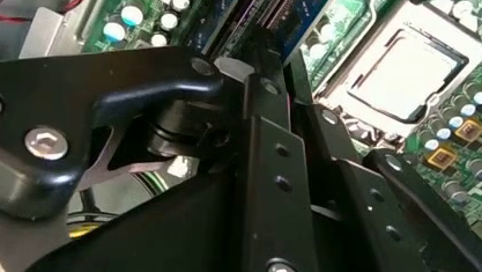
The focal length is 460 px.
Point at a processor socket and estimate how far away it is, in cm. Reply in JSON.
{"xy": [419, 53], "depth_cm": 18.1}
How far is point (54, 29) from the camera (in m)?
0.18
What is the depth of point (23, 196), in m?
0.07
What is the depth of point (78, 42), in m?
0.19
